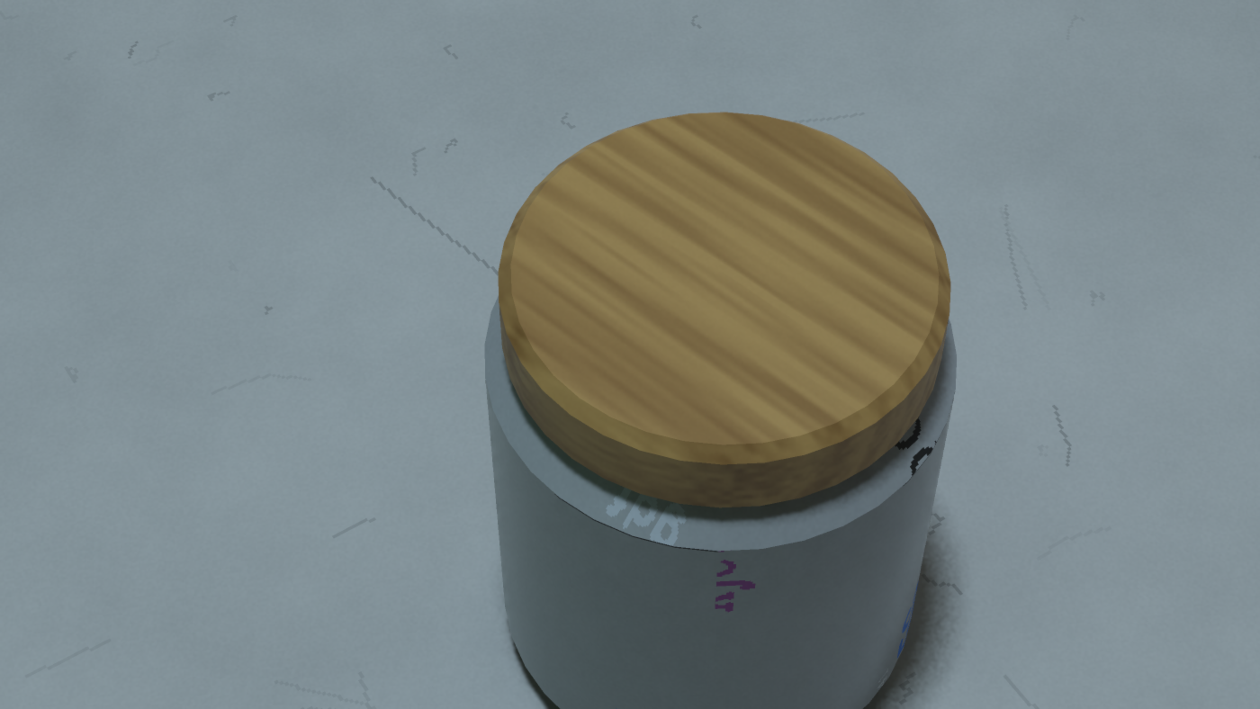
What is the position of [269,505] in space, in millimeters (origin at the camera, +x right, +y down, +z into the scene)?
(-68, 28, 424)

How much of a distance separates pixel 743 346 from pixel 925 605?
10.3cm

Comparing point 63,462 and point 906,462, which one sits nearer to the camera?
point 906,462

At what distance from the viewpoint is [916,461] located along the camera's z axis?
339 millimetres

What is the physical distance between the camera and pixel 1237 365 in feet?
1.457

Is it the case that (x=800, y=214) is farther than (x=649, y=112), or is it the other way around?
(x=649, y=112)

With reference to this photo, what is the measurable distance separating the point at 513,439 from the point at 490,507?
0.085 m

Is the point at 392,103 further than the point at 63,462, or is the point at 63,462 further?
the point at 392,103

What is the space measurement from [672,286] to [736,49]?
173 millimetres

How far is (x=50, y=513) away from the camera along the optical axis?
0.423m

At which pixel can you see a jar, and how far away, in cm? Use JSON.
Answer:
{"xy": [716, 417], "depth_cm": 32.0}

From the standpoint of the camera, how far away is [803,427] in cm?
31.9

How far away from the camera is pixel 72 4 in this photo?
50.5 cm

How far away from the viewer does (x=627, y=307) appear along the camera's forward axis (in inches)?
13.07

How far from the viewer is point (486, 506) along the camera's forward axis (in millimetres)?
424

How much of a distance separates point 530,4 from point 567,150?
0.147 feet

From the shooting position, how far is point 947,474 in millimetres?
429

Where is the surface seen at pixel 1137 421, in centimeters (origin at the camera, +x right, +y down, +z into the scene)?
(9.8, 1.3, 43.6)
